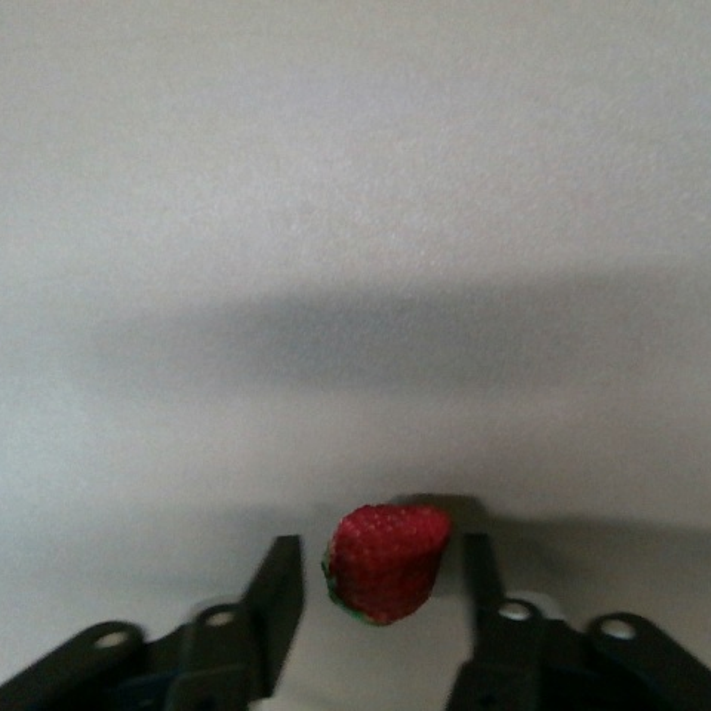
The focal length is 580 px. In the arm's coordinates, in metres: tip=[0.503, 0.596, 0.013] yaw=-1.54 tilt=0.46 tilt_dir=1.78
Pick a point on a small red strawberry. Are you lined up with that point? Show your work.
Small red strawberry: at (384, 548)
Spot straight below the gripper: (382, 566)
Offset right in the picture ≈ 0.008 m
Offset up in the picture ≈ 0.016 m
Picture right, in the arm's axes = (cos(yaw), sin(yaw)) = (cos(-1.54), sin(-1.54)) = (0.031, -1.000)
Picture up, in the arm's axes = (-sin(yaw), cos(yaw)) = (1.000, 0.031)
Move = offset right × picture right + offset up × picture up = 0.008 × (0.031, -1.000) + 0.016 × (1.000, 0.031) = (0.016, -0.008) m
New position = tip + move = (0.503, 0.596) + (0.016, -0.008) = (0.519, 0.588) m
Length of the move = √(0.016² + (-0.008)²) = 0.018 m
Lined up (within 0.02 m)? 0.018 < 0.02, so yes
